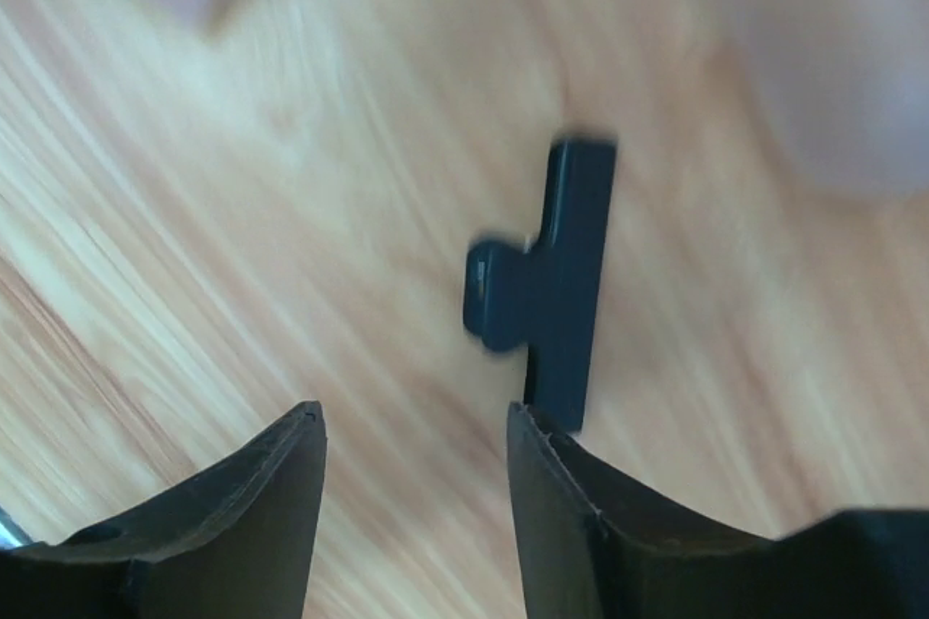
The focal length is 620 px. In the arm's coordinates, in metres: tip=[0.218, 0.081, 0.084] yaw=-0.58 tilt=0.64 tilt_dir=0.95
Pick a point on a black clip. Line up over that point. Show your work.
Black clip: at (534, 285)
Going straight down, the gripper lands at: (392, 350)
Error right in the image ≈ 0.045 m
Error up in the image ≈ 0.025 m
Image right, in the arm's axes = (cos(yaw), sin(yaw)) = (cos(-0.58), sin(-0.58)) = (0.836, -0.548)
Image up, in the arm's axes = (-sin(yaw), cos(yaw)) = (0.548, 0.836)
Move = error right * image right + error up * image up = 0.045 * (0.836, -0.548) + 0.025 * (0.548, 0.836) = (0.051, -0.004) m
New position = tip + move = (0.218, 0.081) + (0.051, -0.004) = (0.269, 0.077) m
Length of the move = sqrt(0.051^2 + (-0.004)^2) = 0.051 m
Lined up before moving (within 0.02 m)? 0.051 >= 0.02, so no
